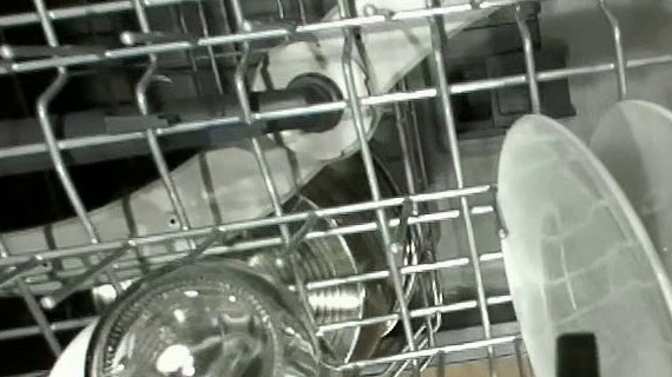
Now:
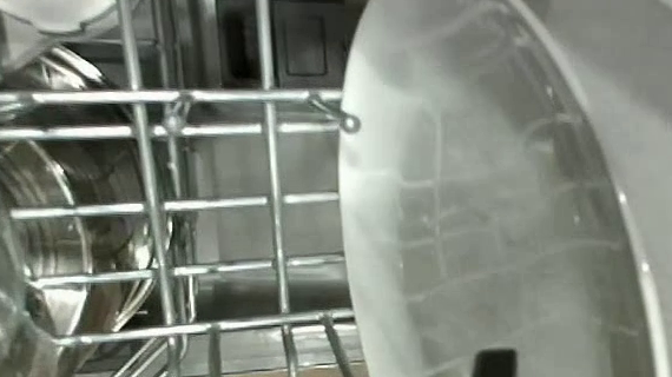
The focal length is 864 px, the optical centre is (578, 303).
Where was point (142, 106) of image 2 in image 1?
[381, 210]
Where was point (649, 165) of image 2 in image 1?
out of view
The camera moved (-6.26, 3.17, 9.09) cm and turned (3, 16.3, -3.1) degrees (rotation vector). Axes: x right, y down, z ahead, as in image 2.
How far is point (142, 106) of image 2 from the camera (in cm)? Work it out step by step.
Same point in image 1: (381, 210)
Lens distortion: small
Without the rotation = (381, 210) rotated by (-3, -16.3, 3.1) degrees = (103, 229)
Disparity in y = 229 - 106 = 123 px
Pixels from centre = 229 - 303 = -74 px
Depth = (focal length * move down - pixels from centre * move ahead) / disparity = (864 * 3.17 - (-74) * 9.09) / 123 = (2738.88 - (-672.66)) / 123 = 3411.54 / 123 = 27.7 cm
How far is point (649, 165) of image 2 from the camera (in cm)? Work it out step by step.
Same point in image 1: out of view, so can't triangulate
Estimated depth: about 22.6 cm
